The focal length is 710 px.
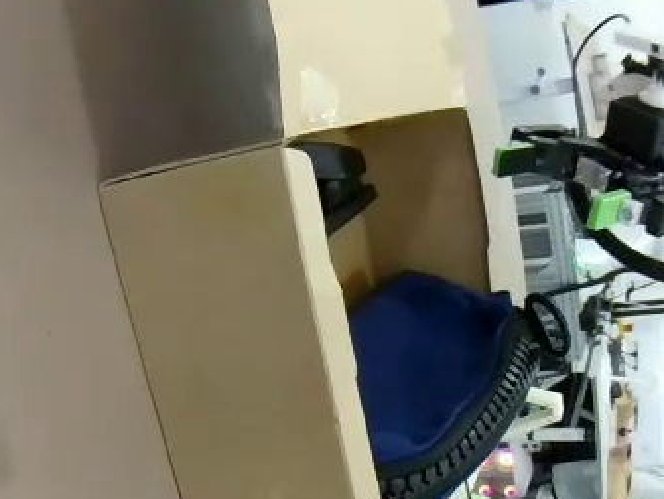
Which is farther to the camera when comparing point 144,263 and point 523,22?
point 523,22

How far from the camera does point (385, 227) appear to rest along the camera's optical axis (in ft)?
1.56

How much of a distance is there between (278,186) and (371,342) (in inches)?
6.23

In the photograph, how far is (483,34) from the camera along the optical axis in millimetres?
890

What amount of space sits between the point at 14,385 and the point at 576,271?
88.48 inches

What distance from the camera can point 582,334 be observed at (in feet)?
7.56

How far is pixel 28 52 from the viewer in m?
0.23

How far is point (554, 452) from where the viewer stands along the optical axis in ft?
8.75

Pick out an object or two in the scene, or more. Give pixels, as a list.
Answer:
- black stapler (333, 178)

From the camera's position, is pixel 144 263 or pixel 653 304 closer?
pixel 144 263

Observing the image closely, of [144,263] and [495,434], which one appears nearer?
[144,263]

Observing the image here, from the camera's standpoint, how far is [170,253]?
25.8cm

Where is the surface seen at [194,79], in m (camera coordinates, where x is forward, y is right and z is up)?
(0.324, -0.063, 0.080)

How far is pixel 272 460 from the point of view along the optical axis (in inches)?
10.33

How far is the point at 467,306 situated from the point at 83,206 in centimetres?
23.9

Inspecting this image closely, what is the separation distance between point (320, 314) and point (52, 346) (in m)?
0.09

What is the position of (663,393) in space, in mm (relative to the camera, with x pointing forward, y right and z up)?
(2282, 1162, -465)

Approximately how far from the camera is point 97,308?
25.5cm
